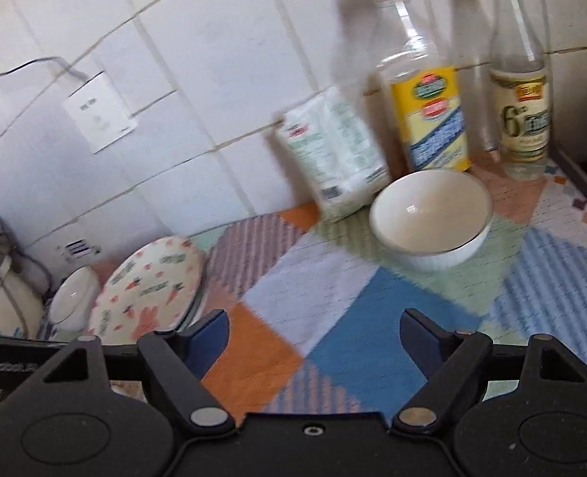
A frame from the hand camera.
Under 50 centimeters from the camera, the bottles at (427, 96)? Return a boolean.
True
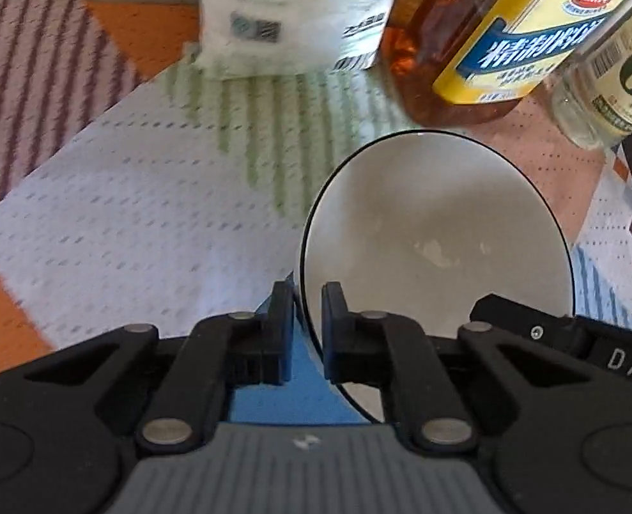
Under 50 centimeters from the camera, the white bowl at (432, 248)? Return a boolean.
True
